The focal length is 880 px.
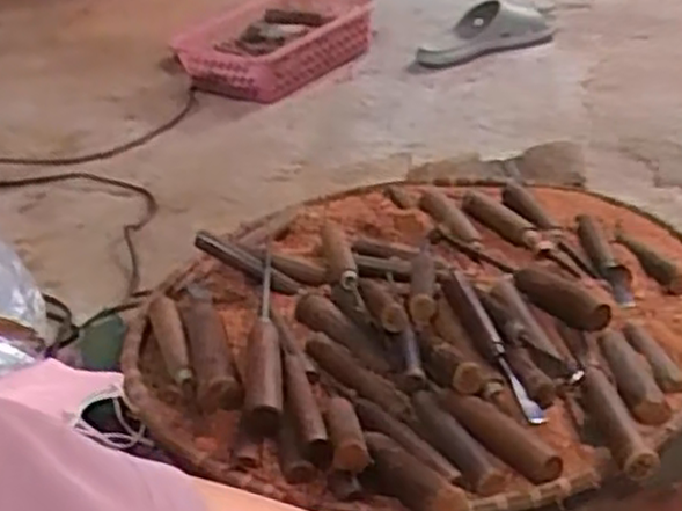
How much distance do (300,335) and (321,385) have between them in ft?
0.237

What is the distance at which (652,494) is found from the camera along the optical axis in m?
0.713

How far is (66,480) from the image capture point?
222mm

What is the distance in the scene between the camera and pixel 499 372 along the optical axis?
0.676 m

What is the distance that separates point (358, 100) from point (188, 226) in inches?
18.70

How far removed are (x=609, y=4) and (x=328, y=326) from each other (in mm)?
1481

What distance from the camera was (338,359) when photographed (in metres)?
0.735

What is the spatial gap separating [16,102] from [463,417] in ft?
4.072

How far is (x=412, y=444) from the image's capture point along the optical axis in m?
0.620

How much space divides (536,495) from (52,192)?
88.3 centimetres

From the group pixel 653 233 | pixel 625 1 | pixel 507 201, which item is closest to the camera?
pixel 653 233

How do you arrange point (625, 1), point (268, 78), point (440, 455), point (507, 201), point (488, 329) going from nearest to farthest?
point (440, 455)
point (488, 329)
point (507, 201)
point (268, 78)
point (625, 1)

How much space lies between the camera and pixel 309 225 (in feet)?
3.076

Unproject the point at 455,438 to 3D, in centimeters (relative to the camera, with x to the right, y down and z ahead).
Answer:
(8.2, 13.1, 61.8)

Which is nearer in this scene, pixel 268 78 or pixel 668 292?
pixel 668 292

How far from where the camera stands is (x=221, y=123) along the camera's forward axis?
4.711 feet

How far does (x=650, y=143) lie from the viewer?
1207mm

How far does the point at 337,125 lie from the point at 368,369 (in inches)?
27.27

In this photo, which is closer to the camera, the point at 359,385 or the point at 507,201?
the point at 359,385

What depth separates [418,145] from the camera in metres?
1.262

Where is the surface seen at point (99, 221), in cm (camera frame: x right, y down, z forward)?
(-30.6, -4.0, 116.9)

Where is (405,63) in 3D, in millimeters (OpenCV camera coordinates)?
(113, -324, 1539)

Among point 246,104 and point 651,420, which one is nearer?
point 651,420
